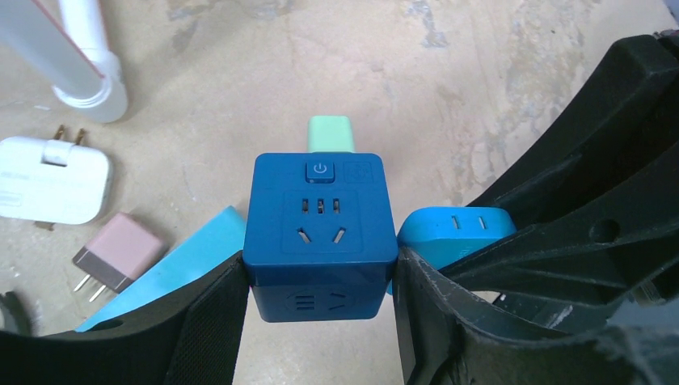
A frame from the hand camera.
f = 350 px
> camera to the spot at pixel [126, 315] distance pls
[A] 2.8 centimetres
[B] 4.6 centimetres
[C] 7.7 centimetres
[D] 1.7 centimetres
[C]
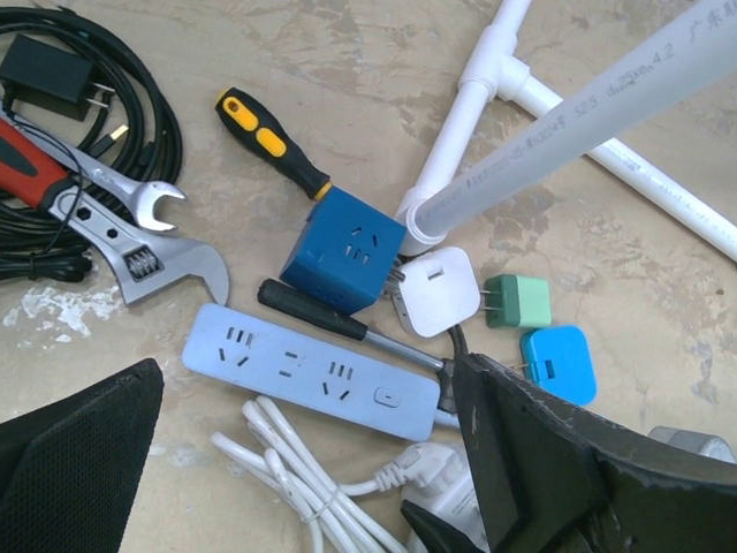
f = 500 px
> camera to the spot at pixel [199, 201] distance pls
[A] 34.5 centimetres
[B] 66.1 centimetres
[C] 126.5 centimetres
[A]
